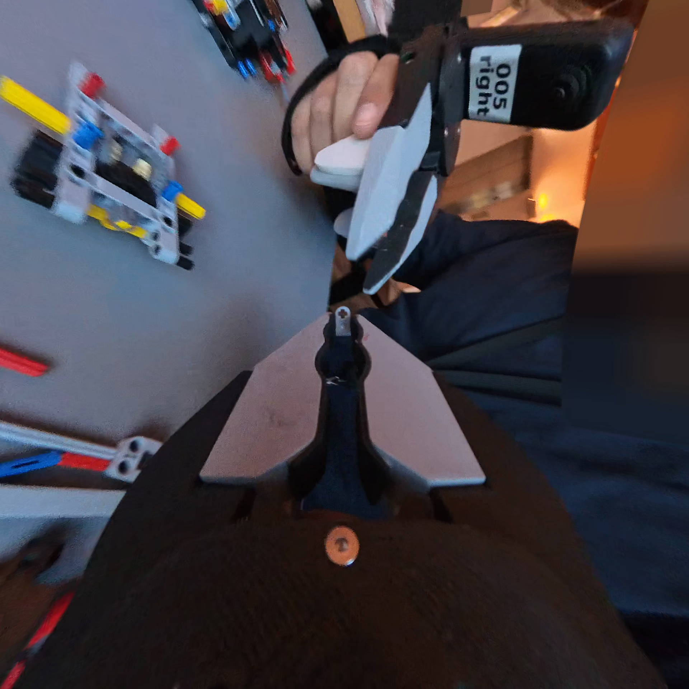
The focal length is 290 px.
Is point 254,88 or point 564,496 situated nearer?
point 564,496

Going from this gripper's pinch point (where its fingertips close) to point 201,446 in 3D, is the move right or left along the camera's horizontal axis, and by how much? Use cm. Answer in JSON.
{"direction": "left", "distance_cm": 3.5}

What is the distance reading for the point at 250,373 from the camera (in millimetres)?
94

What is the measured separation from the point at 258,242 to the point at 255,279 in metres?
0.03

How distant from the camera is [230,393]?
0.284 ft

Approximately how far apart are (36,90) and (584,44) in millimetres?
251

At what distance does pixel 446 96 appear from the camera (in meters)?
0.17

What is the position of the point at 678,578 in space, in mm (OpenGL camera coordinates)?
(219, -153, -189)

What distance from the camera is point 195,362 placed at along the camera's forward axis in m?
0.16

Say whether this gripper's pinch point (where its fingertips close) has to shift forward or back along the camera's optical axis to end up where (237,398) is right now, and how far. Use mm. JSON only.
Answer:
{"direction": "back", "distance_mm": 68}

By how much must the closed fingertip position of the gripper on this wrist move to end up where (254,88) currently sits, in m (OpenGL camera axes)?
(-0.082, 0.218, -0.111)

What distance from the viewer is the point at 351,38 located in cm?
46.7

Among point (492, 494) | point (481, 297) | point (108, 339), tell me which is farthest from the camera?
point (481, 297)

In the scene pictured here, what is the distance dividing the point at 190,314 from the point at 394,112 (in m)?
0.14

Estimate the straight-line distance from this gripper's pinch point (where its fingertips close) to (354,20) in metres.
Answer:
0.57

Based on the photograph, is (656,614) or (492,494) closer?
(492,494)

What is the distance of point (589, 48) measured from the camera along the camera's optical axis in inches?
5.67

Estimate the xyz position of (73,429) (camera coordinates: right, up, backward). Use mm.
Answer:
(-100, -32, -107)

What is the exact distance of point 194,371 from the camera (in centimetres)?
15.5

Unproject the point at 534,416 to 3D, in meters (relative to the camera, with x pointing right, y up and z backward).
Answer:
(0.170, -0.065, -0.258)

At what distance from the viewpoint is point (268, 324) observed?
0.710 ft

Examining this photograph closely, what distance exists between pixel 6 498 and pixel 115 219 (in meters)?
0.10

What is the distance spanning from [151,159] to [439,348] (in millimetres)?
285

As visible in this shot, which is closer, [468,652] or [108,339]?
[468,652]

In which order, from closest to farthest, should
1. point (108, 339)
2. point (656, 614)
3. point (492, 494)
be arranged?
point (492, 494), point (108, 339), point (656, 614)

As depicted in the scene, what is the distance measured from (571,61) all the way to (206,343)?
0.25 metres

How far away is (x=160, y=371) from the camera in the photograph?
0.14 metres
